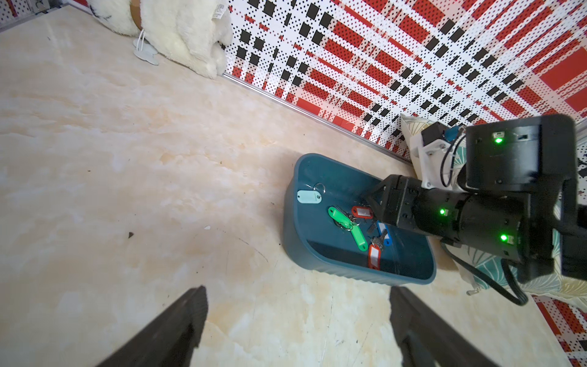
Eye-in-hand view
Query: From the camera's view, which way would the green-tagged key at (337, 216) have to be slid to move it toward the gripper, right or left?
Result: left
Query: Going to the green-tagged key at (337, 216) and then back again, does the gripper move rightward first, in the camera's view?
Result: yes
